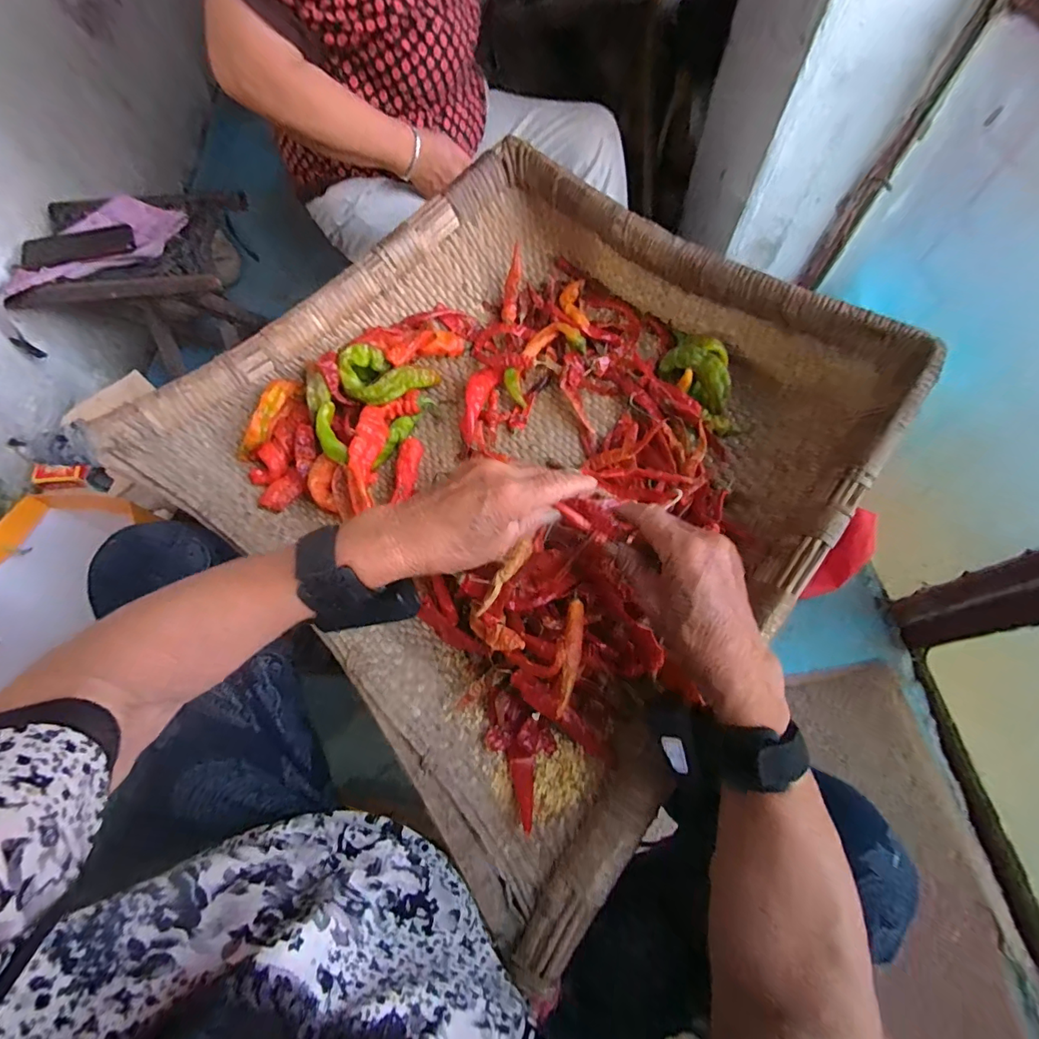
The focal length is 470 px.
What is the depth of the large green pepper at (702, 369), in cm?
57.0
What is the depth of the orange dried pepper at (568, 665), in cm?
37.6
